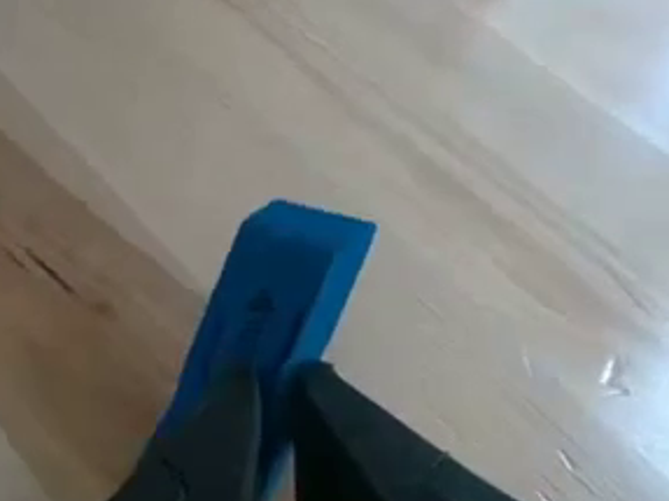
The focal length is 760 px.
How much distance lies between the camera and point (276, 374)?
0.106 meters

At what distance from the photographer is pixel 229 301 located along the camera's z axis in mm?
110

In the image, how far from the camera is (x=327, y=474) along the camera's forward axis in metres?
0.081

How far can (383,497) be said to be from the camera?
0.068 meters

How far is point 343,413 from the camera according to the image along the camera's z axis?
0.087 meters

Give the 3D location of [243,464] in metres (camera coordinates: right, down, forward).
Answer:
(-0.009, 0.021, 0.073)

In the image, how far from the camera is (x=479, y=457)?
0.489 ft

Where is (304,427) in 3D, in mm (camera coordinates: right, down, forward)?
(-4, 21, 91)

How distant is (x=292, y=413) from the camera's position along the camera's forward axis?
0.101 metres

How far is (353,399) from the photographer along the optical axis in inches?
3.61

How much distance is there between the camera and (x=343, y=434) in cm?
8.1
